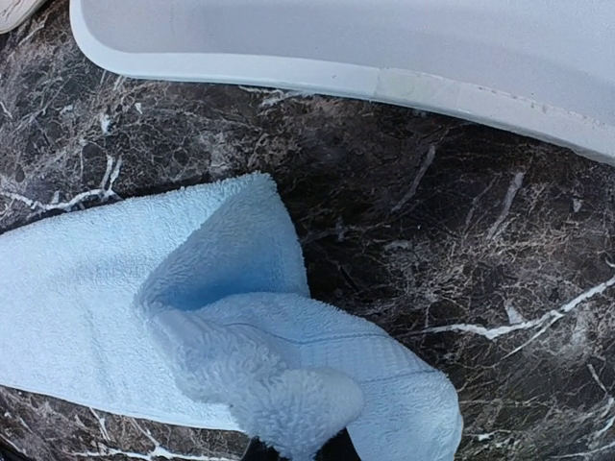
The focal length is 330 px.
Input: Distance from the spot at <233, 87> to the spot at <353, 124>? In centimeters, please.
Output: 7.0 cm
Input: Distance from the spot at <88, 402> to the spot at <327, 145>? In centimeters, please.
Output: 28.1 cm
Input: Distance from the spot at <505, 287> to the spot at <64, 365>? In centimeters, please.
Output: 34.3 cm
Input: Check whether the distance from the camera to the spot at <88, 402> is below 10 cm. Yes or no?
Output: no
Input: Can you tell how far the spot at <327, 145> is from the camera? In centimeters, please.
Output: 16.7 cm
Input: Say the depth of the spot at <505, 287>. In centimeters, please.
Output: 16.0 cm
